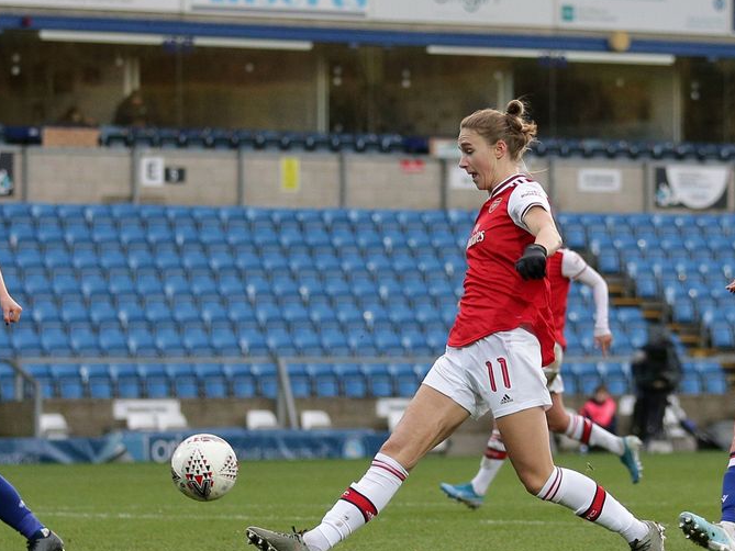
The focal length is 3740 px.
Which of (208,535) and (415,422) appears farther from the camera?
(208,535)

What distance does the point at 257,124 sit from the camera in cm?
7398

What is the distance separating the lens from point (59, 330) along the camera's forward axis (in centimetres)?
5254

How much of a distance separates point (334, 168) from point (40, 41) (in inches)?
291

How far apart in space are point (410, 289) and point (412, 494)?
89.2 feet

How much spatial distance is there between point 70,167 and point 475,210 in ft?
27.5

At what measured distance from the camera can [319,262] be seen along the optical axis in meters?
60.2

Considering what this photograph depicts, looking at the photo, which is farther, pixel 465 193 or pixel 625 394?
pixel 465 193

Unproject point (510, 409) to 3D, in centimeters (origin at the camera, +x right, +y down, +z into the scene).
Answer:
(61, 58, 1609)

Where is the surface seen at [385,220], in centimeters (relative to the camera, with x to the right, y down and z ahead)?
(30, -96, 6476)

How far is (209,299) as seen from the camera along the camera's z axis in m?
56.0

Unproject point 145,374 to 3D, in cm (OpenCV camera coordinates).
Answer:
(-301, 135, 5077)

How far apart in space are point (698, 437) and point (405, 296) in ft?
24.3

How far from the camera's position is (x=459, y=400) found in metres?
16.3

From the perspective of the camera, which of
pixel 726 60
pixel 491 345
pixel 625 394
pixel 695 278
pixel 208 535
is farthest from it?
pixel 726 60

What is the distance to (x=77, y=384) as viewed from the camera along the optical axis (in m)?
50.1

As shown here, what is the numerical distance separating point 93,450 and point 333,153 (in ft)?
72.1

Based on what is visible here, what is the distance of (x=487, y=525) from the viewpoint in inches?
976

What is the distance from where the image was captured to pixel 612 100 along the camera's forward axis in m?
79.0

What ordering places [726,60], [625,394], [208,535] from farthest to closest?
[726,60]
[625,394]
[208,535]

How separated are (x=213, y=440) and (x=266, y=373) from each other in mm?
33092

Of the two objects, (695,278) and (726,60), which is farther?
(726,60)

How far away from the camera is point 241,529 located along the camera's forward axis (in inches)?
958
